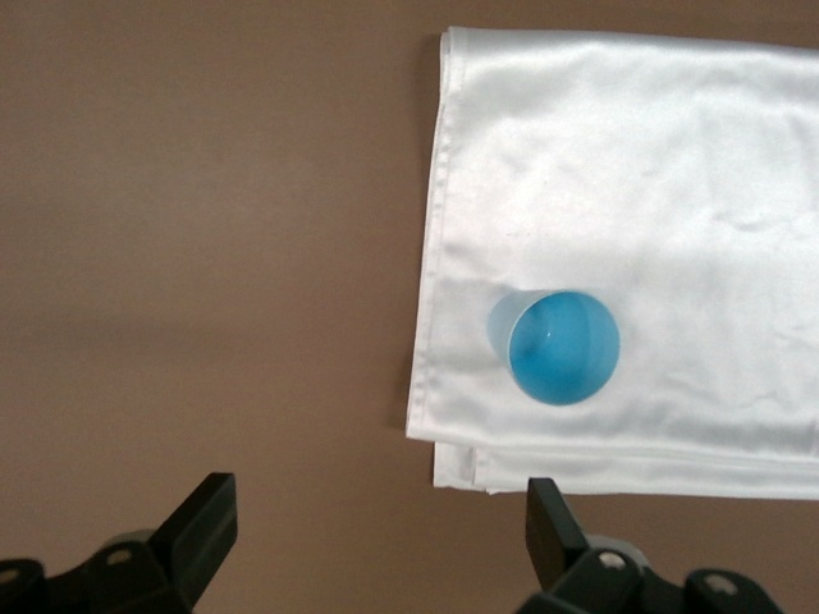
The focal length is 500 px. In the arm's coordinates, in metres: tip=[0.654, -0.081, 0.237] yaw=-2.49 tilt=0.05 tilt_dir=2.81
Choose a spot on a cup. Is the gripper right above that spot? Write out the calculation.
Cup: at (558, 346)
Where the gripper would land: (391, 350)
Offset right in the image ≈ 0.130 m
Offset up in the image ≈ 0.003 m
Image right, in the arm's axes = (cos(yaw), sin(yaw)) = (cos(-2.49), sin(-2.49)) = (-0.795, -0.606)
Image up, in the arm's axes = (-sin(yaw), cos(yaw)) = (0.606, -0.795)
Move = offset right × image right + offset up × image up = 0.130 × (-0.795, -0.606) + 0.003 × (0.606, -0.795) = (-0.102, -0.081) m
Target = tip + move = (0.654, -0.081) + (-0.102, -0.081) = (0.552, -0.162) m
Length of the move = √((-0.102)² + (-0.081)²) = 0.130 m
Lined up (within 0.02 m)? 0.130 ≥ 0.02, so no
